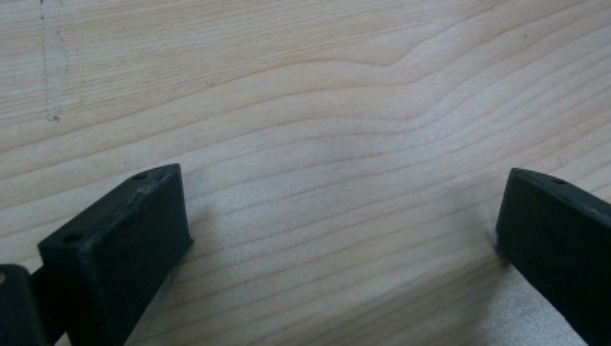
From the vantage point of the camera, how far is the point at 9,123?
0.377ft

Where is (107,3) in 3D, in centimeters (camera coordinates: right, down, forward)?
(-8.4, -7.2, 13.9)

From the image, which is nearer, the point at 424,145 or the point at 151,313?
the point at 151,313

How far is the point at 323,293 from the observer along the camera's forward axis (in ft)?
0.300

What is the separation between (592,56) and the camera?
0.127 meters

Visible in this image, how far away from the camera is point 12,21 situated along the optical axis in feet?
0.442

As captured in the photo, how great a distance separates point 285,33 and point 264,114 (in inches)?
1.54

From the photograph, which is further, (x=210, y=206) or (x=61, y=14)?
(x=61, y=14)

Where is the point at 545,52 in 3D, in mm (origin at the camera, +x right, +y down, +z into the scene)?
(96, -48, 128)

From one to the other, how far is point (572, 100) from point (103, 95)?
0.172 meters

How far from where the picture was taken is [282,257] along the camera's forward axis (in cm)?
9.6

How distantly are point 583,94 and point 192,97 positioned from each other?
0.145m

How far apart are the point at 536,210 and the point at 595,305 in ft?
0.069

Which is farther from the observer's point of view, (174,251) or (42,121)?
(42,121)

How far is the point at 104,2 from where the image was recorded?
0.140 m

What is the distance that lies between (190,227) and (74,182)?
1.67 inches

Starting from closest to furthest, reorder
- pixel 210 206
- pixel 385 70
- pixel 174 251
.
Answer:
pixel 174 251 < pixel 210 206 < pixel 385 70

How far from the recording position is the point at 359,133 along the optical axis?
113mm

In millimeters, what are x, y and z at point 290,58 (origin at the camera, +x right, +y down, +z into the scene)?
(-6, -45, 127)

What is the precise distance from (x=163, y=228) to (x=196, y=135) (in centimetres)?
4.5

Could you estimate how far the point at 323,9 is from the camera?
0.137m

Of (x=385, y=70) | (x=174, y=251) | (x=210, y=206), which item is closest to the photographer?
(x=174, y=251)

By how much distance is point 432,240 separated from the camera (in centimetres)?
9.7
